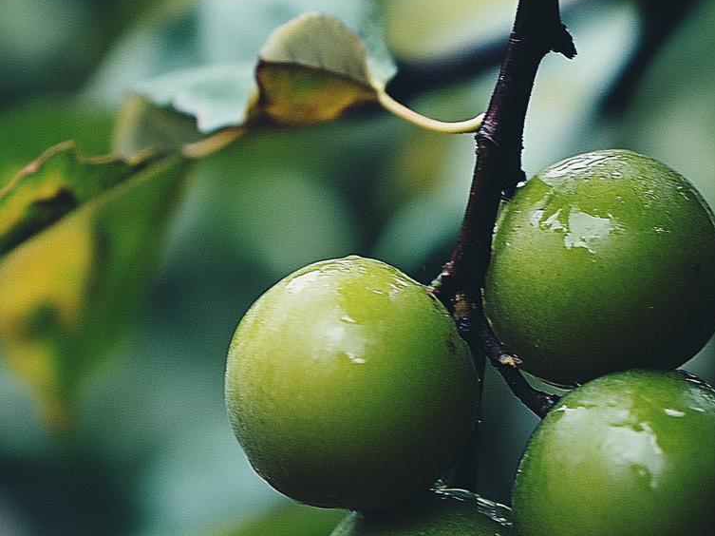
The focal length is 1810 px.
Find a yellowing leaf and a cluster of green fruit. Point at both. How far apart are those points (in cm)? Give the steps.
Yellowing leaf: pixel (327, 76), depth ~ 22.8 cm
Cluster of green fruit: pixel (579, 478), depth ~ 18.7 cm
Offset in the image plane ~ 5.5 cm
Depth offset = 22.8 - 18.7 = 4.1 cm
Straight-line distance = sqrt(offset in the image plane**2 + depth offset**2) = sqrt(5.5**2 + 4.1**2) = 6.9 cm
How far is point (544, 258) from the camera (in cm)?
19.4
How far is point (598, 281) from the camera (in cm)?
19.2
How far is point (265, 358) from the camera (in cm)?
19.2
